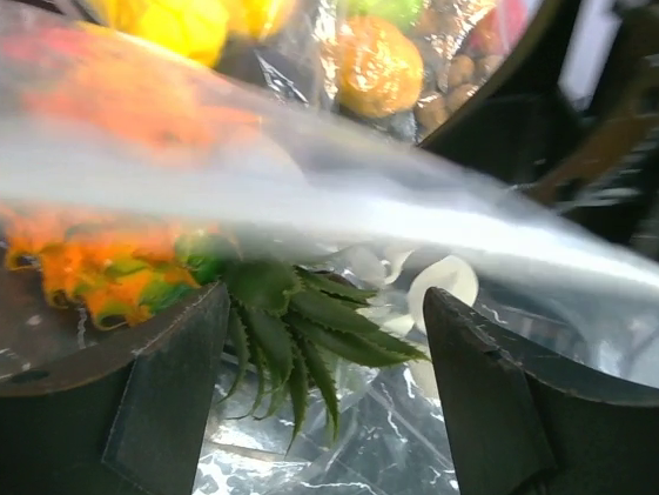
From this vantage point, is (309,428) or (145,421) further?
(309,428)

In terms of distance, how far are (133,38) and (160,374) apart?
0.196 meters

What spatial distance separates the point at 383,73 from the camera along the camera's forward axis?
0.308 m

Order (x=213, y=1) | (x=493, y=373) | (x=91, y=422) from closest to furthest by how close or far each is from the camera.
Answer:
(x=91, y=422)
(x=493, y=373)
(x=213, y=1)

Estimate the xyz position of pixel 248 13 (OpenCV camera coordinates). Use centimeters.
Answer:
(-4.6, -13.4, 25.9)

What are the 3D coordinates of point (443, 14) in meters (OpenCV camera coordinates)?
(0.088, -0.180, 0.350)

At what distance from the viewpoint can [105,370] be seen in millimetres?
75

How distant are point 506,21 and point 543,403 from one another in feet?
1.319

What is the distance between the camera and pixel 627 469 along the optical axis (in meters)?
0.055

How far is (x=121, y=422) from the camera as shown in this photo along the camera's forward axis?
0.260 ft

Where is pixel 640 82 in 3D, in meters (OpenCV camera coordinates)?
(0.090, -0.048, 0.130)

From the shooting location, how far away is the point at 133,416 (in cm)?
8.4

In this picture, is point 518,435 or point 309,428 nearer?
point 518,435

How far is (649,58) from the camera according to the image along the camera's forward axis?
0.135 meters

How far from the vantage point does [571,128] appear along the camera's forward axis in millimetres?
199

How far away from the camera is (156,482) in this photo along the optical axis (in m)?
0.097

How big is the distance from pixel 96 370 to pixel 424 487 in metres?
0.293

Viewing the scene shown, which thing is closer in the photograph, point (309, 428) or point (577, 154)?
point (577, 154)

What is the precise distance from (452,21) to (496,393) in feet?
1.109

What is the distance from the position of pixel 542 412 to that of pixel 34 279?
226 mm

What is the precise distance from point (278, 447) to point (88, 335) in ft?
0.393

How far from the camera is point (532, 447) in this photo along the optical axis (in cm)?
7.6

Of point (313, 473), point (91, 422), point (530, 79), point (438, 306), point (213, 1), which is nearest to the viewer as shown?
point (91, 422)
